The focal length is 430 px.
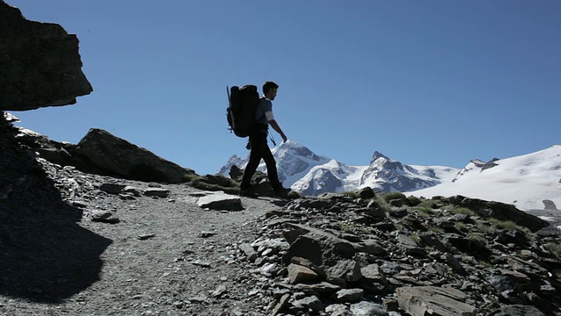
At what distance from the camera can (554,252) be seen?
15344 millimetres

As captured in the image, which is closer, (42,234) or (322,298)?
(322,298)

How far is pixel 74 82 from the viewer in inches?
583

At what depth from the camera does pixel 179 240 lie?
958cm

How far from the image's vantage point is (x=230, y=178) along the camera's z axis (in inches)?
870

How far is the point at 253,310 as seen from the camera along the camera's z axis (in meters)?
6.21

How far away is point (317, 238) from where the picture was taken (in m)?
7.80

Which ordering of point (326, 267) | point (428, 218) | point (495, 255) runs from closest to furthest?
point (326, 267), point (495, 255), point (428, 218)

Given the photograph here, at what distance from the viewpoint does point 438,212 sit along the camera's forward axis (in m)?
17.3

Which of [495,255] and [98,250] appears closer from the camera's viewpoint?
[98,250]

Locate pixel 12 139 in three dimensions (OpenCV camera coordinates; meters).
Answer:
(-9.22, -0.65, 14.64)

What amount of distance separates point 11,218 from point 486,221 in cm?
1634

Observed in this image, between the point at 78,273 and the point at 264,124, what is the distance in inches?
315

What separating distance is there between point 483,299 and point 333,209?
5122 millimetres

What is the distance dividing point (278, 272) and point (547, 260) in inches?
426

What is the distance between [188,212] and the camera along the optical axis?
1264 cm

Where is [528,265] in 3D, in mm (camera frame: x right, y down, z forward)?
(6918, 3000, 11875)

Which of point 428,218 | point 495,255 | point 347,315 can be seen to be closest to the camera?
point 347,315

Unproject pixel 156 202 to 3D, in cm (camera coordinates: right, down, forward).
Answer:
(-406, 145, 1391)

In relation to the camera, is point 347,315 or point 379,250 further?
point 379,250

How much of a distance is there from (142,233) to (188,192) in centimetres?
602

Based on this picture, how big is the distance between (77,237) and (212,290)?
4.31m

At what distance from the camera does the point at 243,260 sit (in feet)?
26.6
